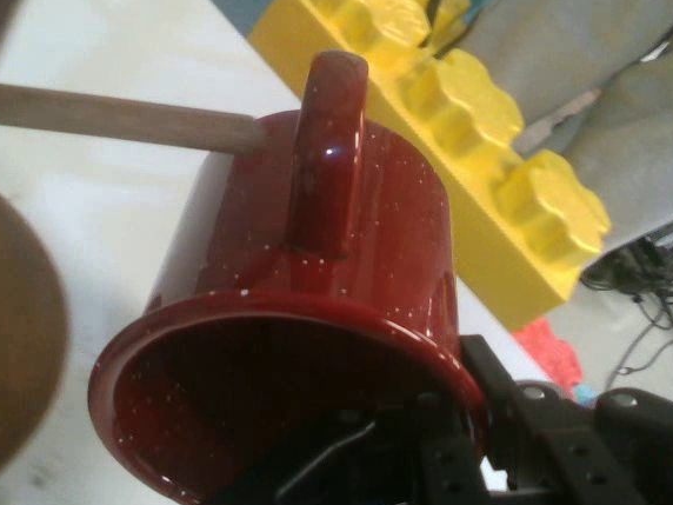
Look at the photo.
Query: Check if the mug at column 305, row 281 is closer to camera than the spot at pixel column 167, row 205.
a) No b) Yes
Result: b
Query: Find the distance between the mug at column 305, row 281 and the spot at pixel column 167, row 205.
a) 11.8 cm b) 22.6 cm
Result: b
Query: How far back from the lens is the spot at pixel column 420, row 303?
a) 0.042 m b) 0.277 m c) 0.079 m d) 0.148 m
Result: d
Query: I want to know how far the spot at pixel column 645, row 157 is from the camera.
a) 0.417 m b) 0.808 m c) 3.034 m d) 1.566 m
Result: b
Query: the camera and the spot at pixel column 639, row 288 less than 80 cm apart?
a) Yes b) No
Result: b
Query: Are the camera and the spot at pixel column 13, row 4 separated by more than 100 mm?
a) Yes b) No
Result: a
